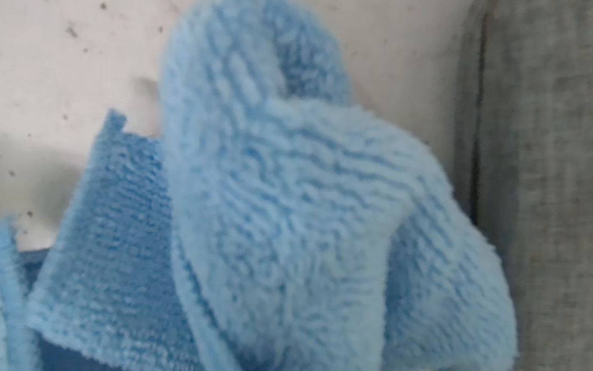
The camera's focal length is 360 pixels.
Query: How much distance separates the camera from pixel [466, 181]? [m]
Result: 0.099 meters
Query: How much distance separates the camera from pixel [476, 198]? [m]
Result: 0.095 meters
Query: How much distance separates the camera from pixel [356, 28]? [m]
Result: 0.102 meters
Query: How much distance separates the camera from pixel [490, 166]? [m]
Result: 0.086 meters
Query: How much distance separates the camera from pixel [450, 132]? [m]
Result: 0.113 meters
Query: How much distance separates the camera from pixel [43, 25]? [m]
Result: 0.096 meters
